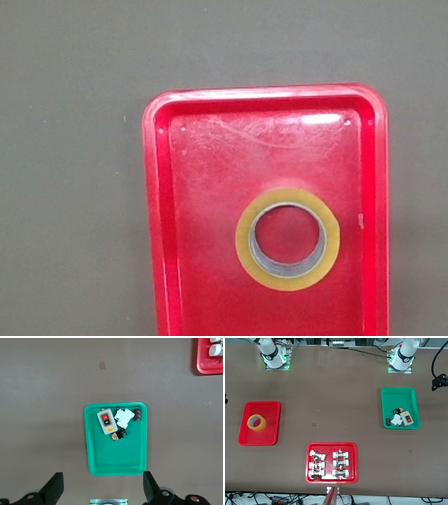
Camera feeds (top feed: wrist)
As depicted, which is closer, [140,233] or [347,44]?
[347,44]

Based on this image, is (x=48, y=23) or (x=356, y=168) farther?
(x=48, y=23)

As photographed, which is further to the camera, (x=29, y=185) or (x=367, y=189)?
(x=29, y=185)

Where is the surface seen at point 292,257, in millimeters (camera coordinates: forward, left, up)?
(543, -80, -106)

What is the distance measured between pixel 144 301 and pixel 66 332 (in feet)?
0.35

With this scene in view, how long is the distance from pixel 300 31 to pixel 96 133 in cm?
26.1

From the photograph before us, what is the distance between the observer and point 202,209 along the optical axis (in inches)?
21.84

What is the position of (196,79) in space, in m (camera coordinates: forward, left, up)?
(0.551, 0.030, 0.099)

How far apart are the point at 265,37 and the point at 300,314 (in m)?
0.32

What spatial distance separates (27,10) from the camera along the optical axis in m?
0.57

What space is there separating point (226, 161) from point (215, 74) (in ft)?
0.33

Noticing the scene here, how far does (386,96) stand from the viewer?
20.57 inches

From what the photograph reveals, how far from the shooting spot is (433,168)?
1.700 ft

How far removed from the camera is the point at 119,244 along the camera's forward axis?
0.57 m

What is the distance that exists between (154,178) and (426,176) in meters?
0.31

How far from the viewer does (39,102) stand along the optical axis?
1.888 feet

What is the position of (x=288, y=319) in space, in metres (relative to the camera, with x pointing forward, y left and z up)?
(0.545, -0.077, -0.182)

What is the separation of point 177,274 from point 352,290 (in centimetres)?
20.9

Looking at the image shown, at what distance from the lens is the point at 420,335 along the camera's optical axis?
526 millimetres

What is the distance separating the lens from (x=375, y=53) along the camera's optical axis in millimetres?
523

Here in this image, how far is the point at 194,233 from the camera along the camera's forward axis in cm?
55.7
